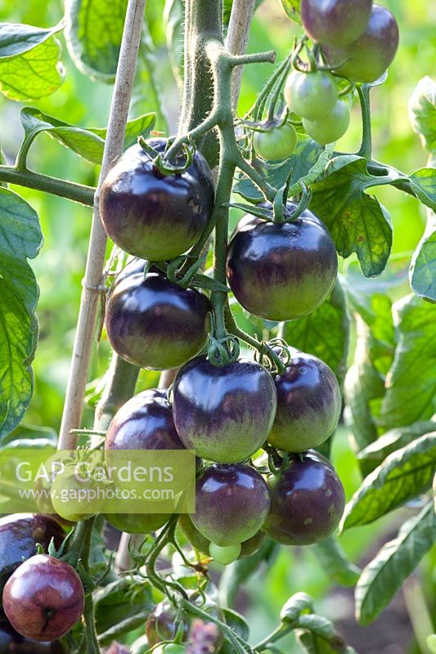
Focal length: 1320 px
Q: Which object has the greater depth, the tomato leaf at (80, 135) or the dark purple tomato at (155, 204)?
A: tomato leaf
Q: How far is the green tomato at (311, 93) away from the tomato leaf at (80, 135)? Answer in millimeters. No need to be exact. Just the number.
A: 189
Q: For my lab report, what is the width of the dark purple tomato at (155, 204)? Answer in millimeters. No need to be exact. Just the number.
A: 51
